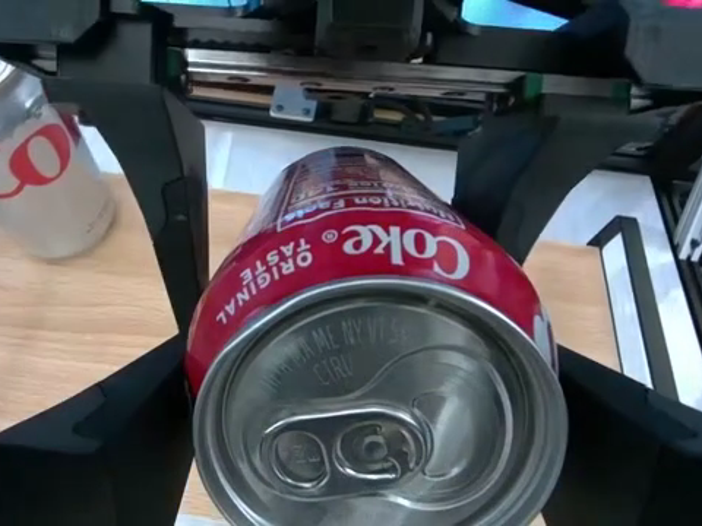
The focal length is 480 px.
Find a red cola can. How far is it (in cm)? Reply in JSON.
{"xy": [380, 417], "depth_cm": 6.7}
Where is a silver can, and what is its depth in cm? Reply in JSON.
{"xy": [0, 139], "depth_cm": 20.0}
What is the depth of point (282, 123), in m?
0.535
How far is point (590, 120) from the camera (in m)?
0.108
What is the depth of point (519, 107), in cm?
12.0
